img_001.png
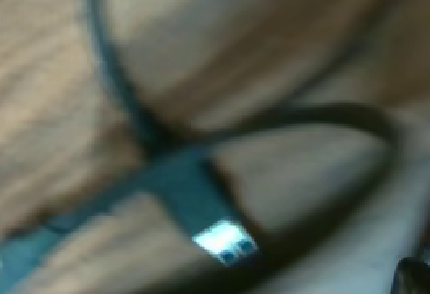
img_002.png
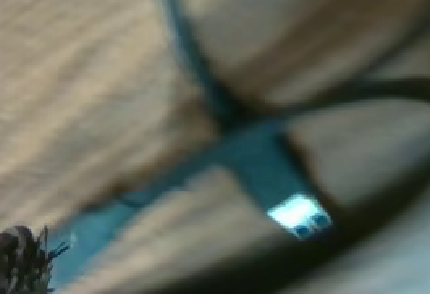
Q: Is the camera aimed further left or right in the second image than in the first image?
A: left
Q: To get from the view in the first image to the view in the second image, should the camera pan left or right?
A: left
